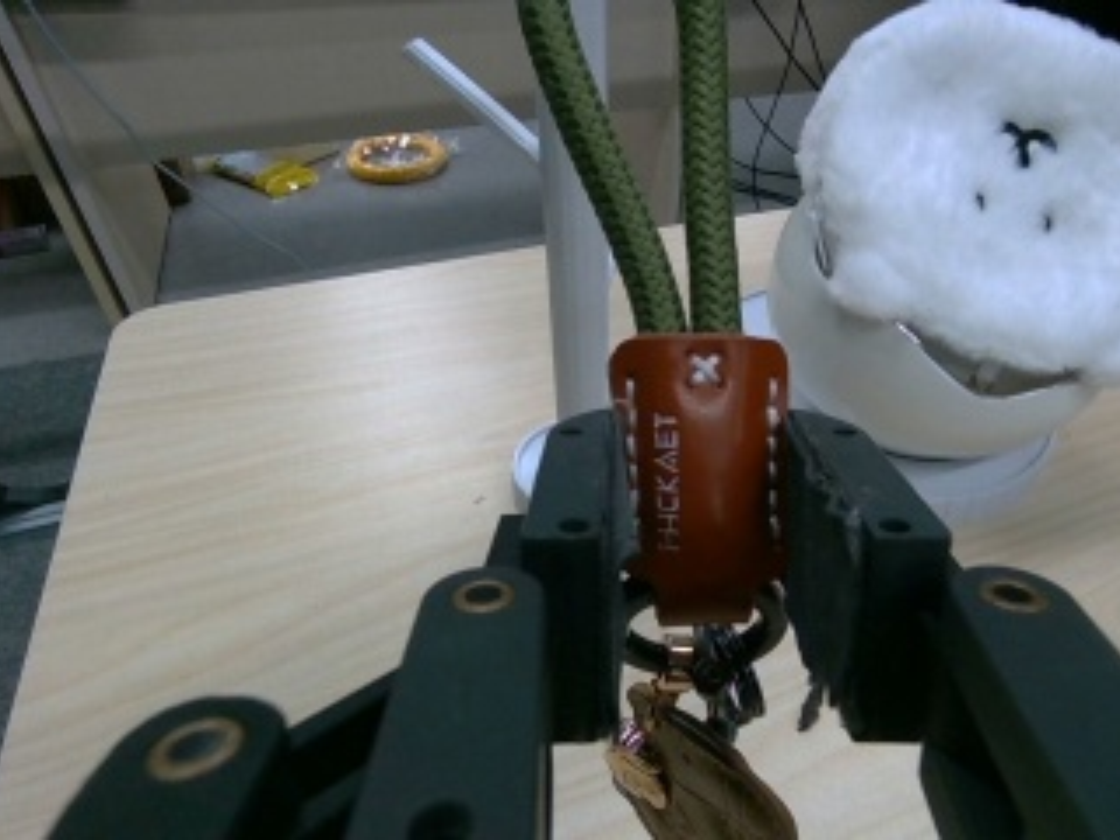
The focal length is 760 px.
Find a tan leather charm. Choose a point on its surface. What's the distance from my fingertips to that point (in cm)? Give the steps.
Where the fingertips would meet: at (705, 470), depth ≈ 11.4 cm
Tan leather charm: at (698, 386), depth ≈ 9.5 cm
Forward = object depth − fingertip depth = 9.5 − 11.4 = -1.9 cm
Right of the fingertips ≈ -0.2 cm
Down from the fingertips ≈ -1.2 cm
Straight-line distance = √(forward² + right² + down²) = √((-1.9)² + (-0.2)² + (-1.2)²) = 2.3 cm
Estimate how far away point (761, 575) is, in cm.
9.6
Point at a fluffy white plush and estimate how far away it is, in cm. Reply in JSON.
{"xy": [1013, 169], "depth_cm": 26.4}
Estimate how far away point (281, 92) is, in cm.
129.3
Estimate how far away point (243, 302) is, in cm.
41.7
